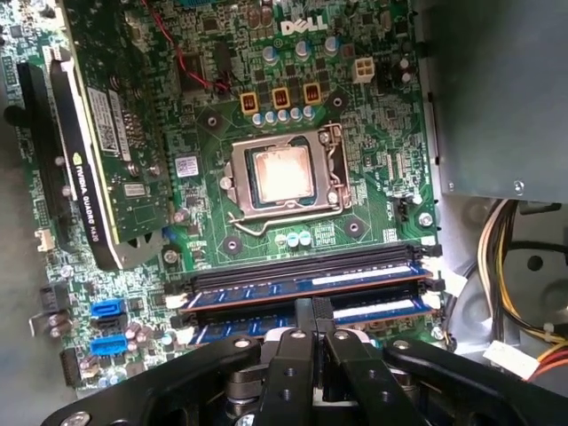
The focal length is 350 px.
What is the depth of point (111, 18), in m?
0.17
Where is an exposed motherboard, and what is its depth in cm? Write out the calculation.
Location: (225, 157)
Edges: (31, 197), (428, 154)
Size in pixels = sqrt((428 - 31)**2 + (197 - 154)**2) = 399 px
Real size ~ 24.4 cm
Depth = focal length * real size / size in pixels = 350 * 24.4 / 399 = 21.4 cm
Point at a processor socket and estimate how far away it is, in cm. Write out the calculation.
Location: (287, 177)
Edges: (226, 192), (346, 170)
Size in pixels = sqrt((346 - 226)**2 + (192 - 170)**2) = 122 px
Real size ~ 7.2 cm
Depth = focal length * real size / size in pixels = 350 * 7.2 / 122 = 20.7 cm
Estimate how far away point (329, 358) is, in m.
0.11
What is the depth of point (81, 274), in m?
0.22
